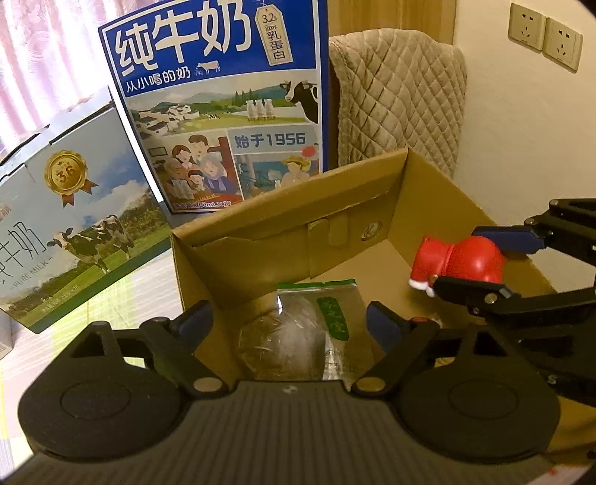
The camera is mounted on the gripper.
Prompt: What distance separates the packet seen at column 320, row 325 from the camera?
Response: 8.5 in

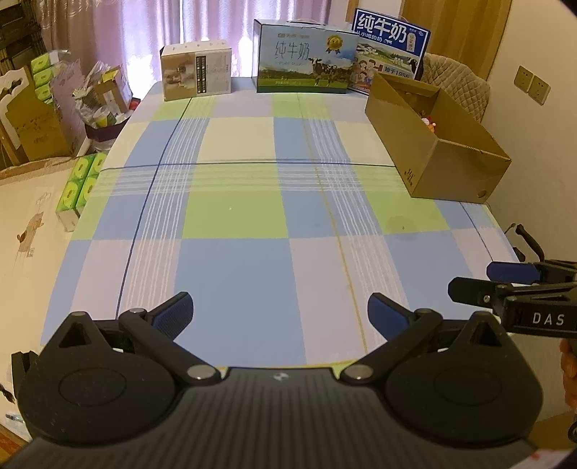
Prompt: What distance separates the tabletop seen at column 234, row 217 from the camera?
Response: 15.5 in

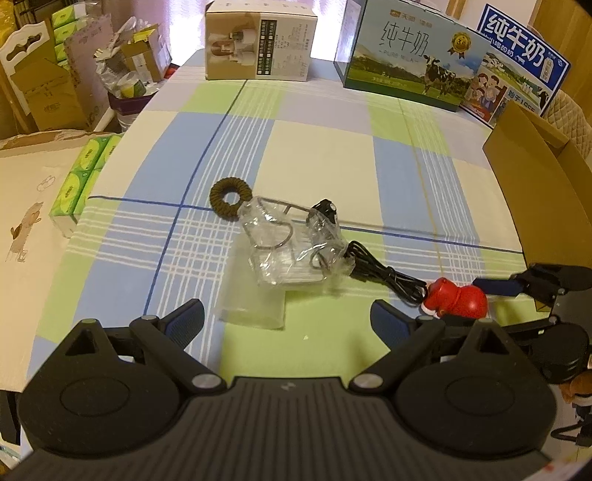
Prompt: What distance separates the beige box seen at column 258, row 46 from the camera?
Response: 15.0 in

